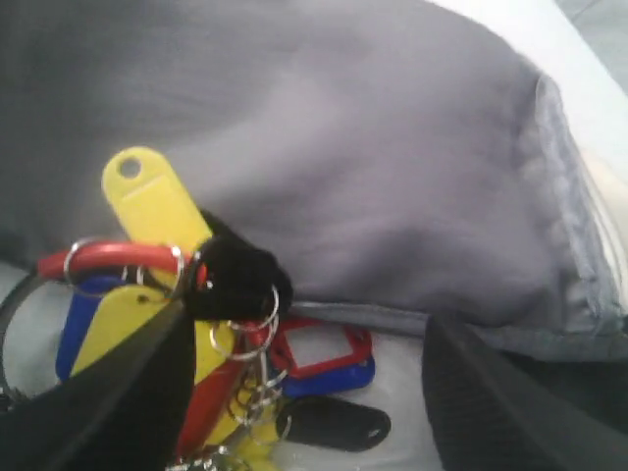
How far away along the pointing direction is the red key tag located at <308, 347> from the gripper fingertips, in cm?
6 cm
